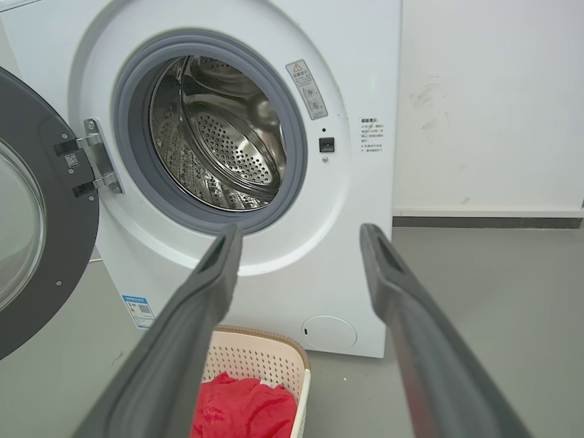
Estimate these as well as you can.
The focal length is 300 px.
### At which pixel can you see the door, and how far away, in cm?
<72, 243>, 52 cm

